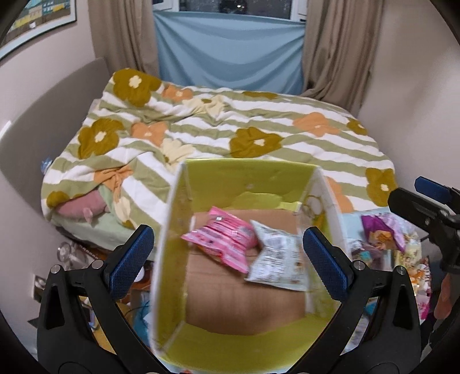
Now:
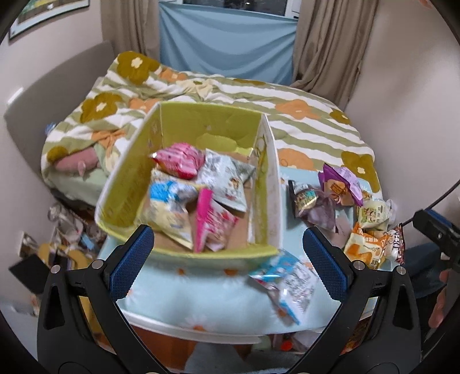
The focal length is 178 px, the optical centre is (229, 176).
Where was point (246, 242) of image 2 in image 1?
[304, 311]
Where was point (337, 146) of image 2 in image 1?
[360, 163]
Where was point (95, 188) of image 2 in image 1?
[105, 235]
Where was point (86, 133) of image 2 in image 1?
[87, 173]
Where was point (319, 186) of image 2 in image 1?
[363, 232]
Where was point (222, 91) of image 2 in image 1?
[235, 108]
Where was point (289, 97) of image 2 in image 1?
[306, 111]
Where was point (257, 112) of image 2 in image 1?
[310, 166]
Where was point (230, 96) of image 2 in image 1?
[244, 114]
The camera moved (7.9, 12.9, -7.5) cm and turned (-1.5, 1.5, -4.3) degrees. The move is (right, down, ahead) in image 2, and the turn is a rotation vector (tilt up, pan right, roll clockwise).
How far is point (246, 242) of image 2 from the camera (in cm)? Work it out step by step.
In image 1: (304, 311)
Lens distortion: too large to triangulate
Depth by eye ~ 31.3 cm
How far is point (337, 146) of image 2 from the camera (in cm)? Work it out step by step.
In image 1: (360, 163)
Lens distortion: too large to triangulate
Depth by eye ~ 83.0 cm
